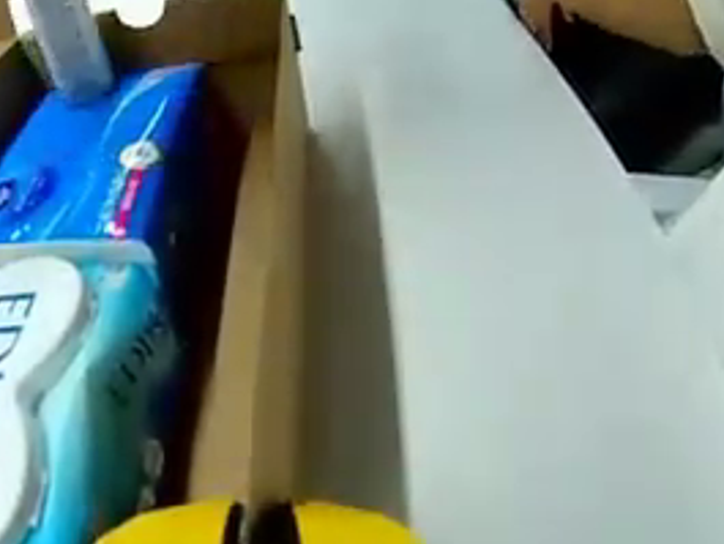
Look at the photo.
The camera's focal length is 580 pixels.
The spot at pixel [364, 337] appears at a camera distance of 9.1 inches.
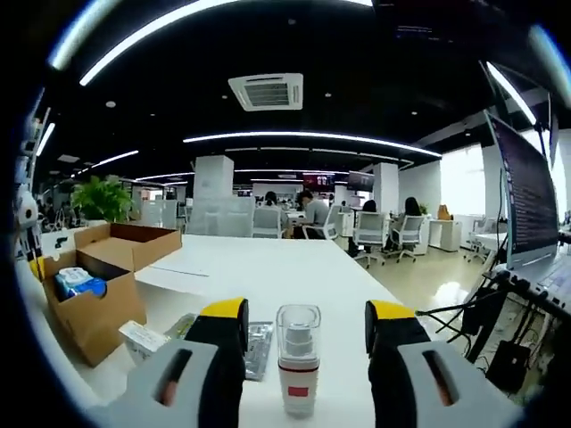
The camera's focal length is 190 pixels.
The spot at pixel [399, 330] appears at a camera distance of 2.6 inches.
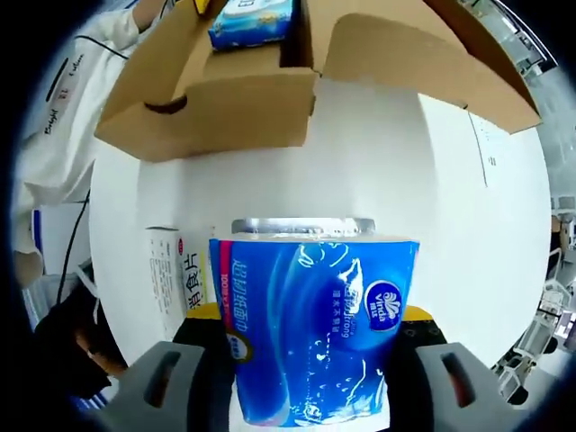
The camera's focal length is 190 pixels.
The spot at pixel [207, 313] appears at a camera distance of 3.1 inches.
